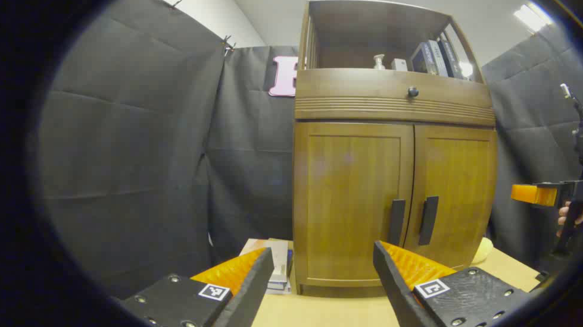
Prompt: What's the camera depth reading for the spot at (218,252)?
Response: approximately 104.5 cm

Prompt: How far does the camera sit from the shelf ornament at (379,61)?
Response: approximately 60.1 cm

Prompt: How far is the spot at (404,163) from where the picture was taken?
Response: approximately 39.3 cm

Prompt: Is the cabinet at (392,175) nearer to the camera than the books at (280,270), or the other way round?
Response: the cabinet

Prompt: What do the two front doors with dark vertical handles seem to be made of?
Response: Brown wood

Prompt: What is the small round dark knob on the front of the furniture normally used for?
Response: It is used for pulling a drawer open.

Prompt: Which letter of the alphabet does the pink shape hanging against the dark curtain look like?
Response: I

